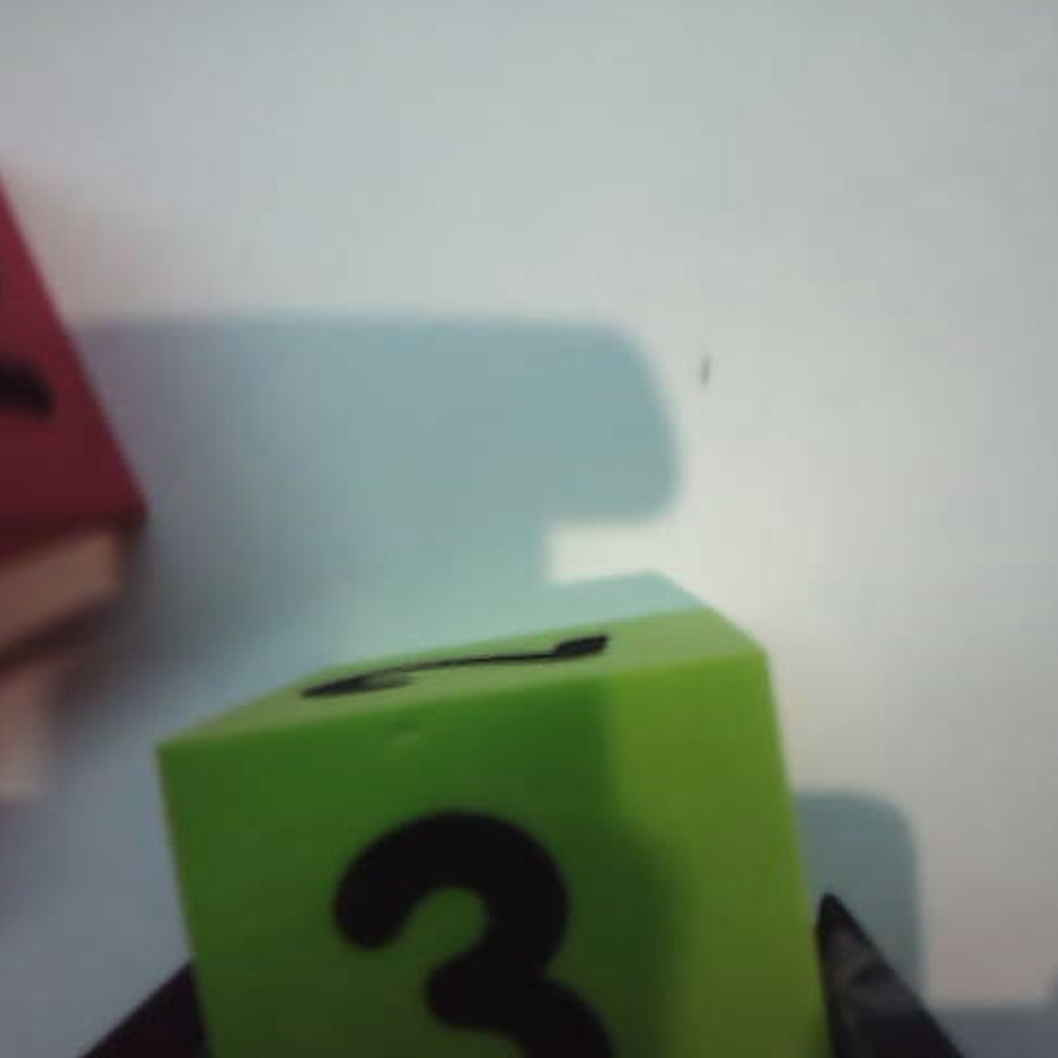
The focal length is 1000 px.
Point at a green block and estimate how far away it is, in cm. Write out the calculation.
Position in the image: (510, 847)
Edges: (191, 928), (795, 826)
Apparent size = √((795 − 191)² + (928 − 826)²) = 613 px
Actual size ≈ 4.7 cm
Distance from the camera = focal length × actual size / apparent size = 1000 × 4.7 / 613 = 7.7 cm
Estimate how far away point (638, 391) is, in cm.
12.8
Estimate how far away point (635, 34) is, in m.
0.127
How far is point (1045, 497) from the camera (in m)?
0.131
